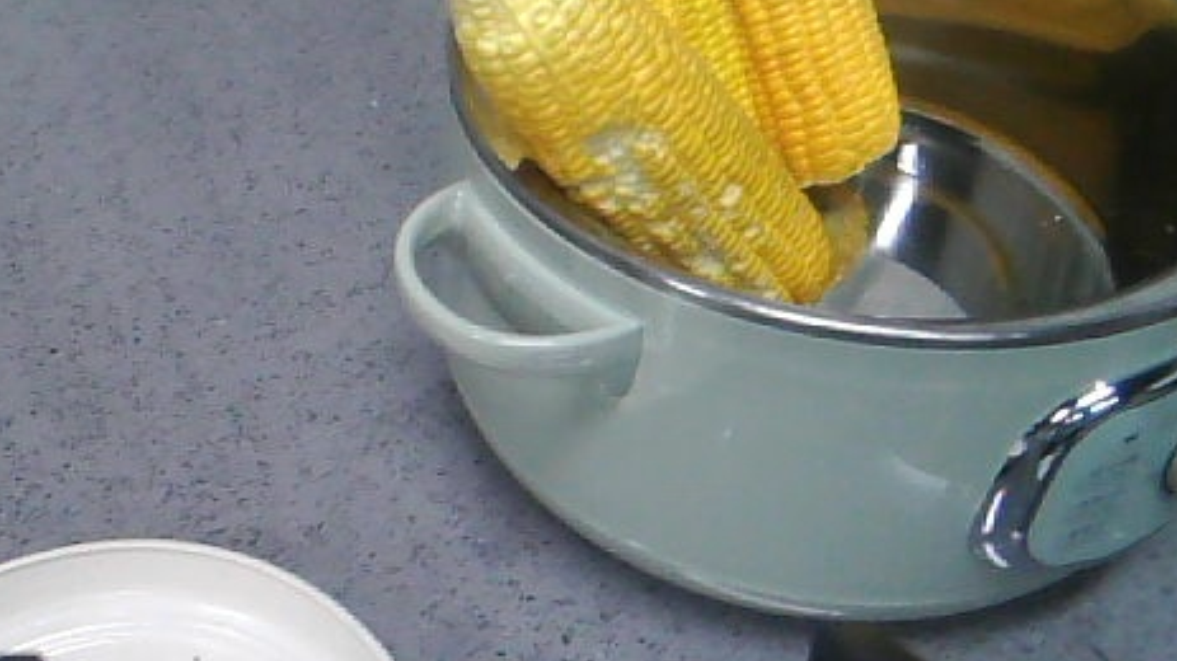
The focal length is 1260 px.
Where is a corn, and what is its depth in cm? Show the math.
Location: (601, 90)
Edges: (541, 164), (674, 34)
Span in the image = sqrt((674 - 541)**2 + (164 - 34)**2) = 186 px
True span ~ 4.5 cm
Depth = focal length * true span / span in the image = 1260 * 4.5 / 186 = 30.5 cm
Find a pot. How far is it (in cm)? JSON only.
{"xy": [934, 453], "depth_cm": 30.5}
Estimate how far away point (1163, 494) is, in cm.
32.6
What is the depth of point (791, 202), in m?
0.356
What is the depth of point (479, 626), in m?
0.394
